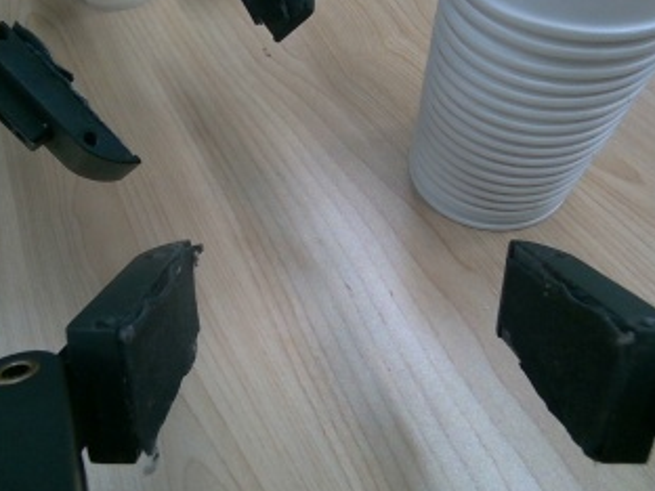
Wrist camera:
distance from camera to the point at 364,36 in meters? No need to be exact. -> 0.27 m
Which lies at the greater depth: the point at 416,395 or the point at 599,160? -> the point at 599,160
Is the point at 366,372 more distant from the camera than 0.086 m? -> yes
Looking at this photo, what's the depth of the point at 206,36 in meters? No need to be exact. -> 0.27 m
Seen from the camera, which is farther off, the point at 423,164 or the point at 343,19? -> the point at 343,19
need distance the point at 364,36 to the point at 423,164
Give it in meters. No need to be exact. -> 0.12 m
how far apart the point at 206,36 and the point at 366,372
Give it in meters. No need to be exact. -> 0.22 m
